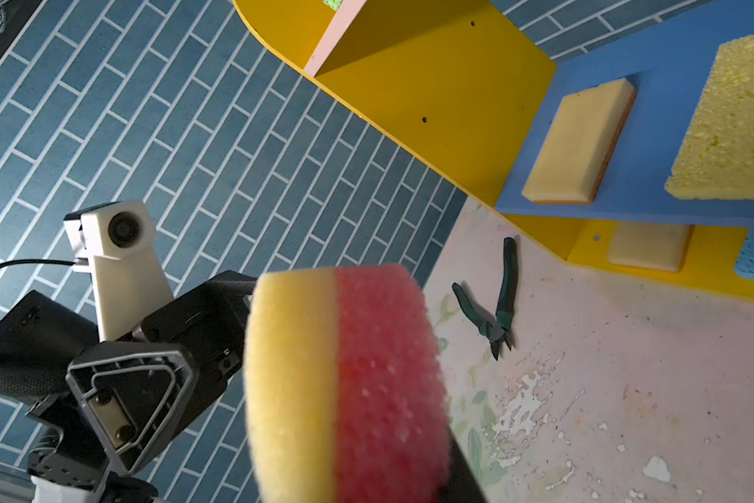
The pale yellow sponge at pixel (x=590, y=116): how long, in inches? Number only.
4.7

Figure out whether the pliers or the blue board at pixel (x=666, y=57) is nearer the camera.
blue board

